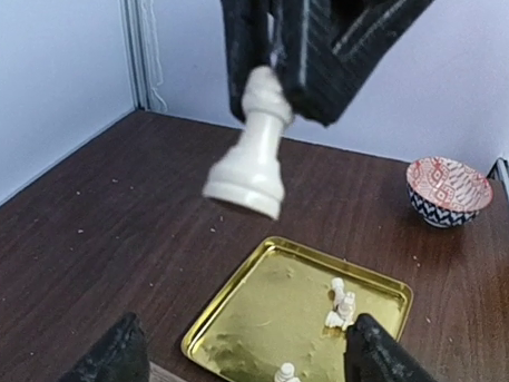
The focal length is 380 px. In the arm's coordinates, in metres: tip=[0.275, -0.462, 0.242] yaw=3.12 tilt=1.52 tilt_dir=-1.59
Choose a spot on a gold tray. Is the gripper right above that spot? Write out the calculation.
Gold tray: pixel (263, 321)
Where the gripper would land: (247, 334)
Gap right in the image: about 0.011 m
Gap up in the image: about 0.157 m
Image right, in the arm's axes = (cos(yaw), sin(yaw)) = (cos(3.12), sin(3.12)) = (-1.000, 0.022)
Image up, in the arm's axes = (-sin(yaw), cos(yaw)) = (-0.022, -1.000)
Move = gap right * image right + gap up * image up = 0.011 * (-1.000, 0.022) + 0.157 * (-0.022, -1.000) = (-0.014, -0.157) m
Goal = tip + move = (0.275, -0.462) + (-0.014, -0.157) = (0.261, -0.619) m
Length of the move = sqrt((-0.014)^2 + (-0.157)^2) = 0.158 m
Lined up (within 0.02 m)? 0.158 >= 0.02, so no
